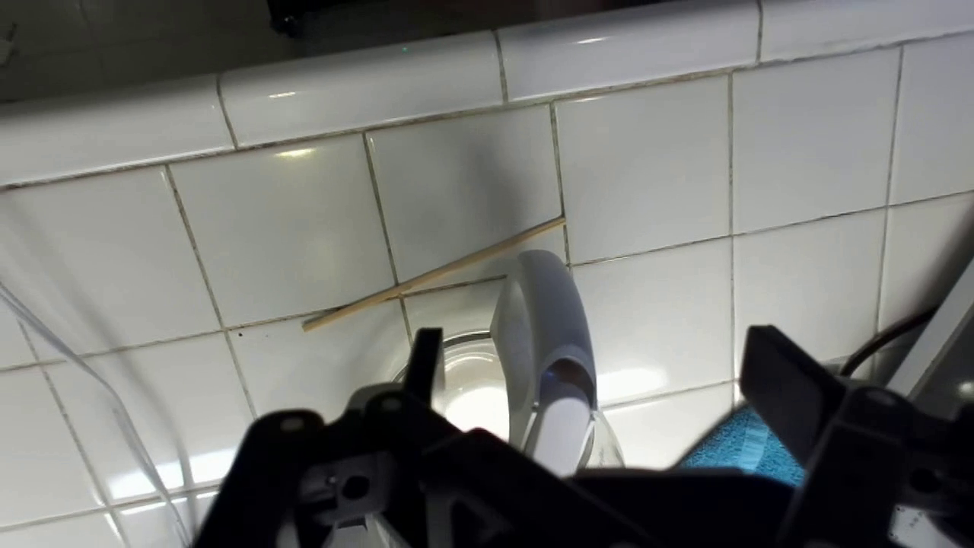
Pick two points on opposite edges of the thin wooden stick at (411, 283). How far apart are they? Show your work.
True size ≈ 18.1 cm
Endpoints: (303, 328), (565, 220)
Apparent size = √((565 − 303)² + (328 − 220)²) = 283 px
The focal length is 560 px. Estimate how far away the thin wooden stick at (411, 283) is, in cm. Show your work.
Distance = focal length × true size / apparent size = 560 × 18.1 / 283 = 35.8 cm
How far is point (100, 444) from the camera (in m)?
0.370
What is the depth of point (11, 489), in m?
0.374
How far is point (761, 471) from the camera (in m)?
0.426
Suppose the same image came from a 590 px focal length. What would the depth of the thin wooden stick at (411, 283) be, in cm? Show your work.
Distance = focal length × true size / apparent size = 590 × 18.1 / 283 = 37.7 cm
